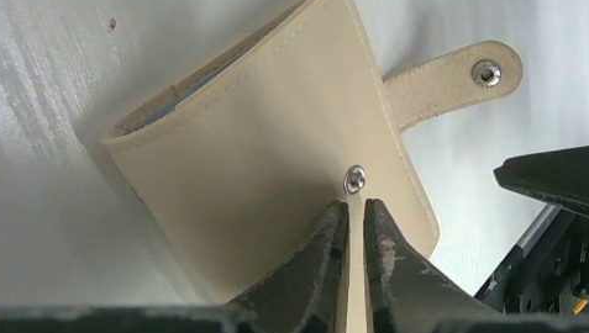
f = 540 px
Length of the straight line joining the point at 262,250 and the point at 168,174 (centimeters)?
3.3 centimeters
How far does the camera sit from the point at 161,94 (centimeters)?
12.8 centimeters
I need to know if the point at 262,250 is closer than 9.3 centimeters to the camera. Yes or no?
no
